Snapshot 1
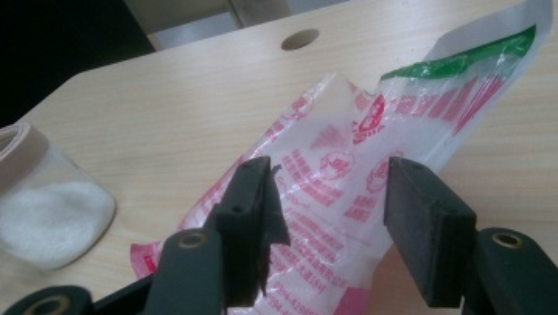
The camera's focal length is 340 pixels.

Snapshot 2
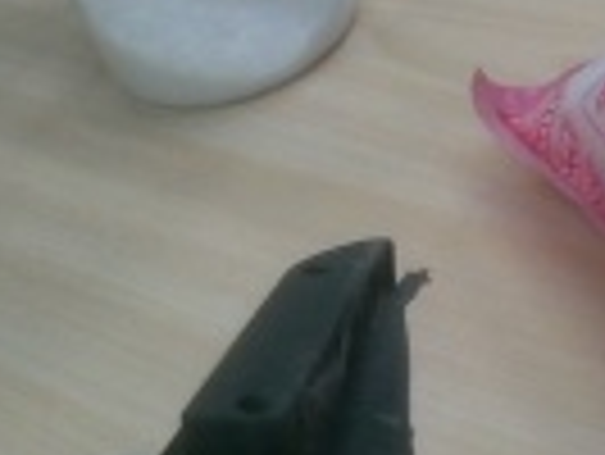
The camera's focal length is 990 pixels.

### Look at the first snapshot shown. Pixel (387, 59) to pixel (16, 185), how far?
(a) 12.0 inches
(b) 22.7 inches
(a) 12.0 inches

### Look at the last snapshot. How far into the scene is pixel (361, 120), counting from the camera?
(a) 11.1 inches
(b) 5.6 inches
(a) 11.1 inches

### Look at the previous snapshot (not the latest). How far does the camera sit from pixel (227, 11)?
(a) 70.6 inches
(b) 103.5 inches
(a) 70.6 inches

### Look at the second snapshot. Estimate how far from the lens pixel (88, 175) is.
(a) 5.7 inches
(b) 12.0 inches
(b) 12.0 inches

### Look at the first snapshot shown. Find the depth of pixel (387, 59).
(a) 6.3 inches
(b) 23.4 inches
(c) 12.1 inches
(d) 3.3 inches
(c) 12.1 inches

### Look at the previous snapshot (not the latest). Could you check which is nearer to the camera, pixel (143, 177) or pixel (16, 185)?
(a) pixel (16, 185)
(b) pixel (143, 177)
(a) pixel (16, 185)

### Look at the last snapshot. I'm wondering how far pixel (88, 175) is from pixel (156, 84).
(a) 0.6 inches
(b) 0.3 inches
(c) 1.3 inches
(c) 1.3 inches

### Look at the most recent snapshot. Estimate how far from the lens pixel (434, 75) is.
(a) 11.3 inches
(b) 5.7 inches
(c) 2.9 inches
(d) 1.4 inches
(a) 11.3 inches

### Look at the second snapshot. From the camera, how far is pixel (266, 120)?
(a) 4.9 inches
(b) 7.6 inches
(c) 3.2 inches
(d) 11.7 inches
(d) 11.7 inches

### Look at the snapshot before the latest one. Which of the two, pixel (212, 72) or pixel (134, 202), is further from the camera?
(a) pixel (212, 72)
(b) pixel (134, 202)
(a) pixel (212, 72)

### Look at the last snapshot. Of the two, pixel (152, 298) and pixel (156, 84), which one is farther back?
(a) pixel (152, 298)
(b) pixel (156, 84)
(b) pixel (156, 84)

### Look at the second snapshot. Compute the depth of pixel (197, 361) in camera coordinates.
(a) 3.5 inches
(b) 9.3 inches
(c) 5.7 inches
(b) 9.3 inches

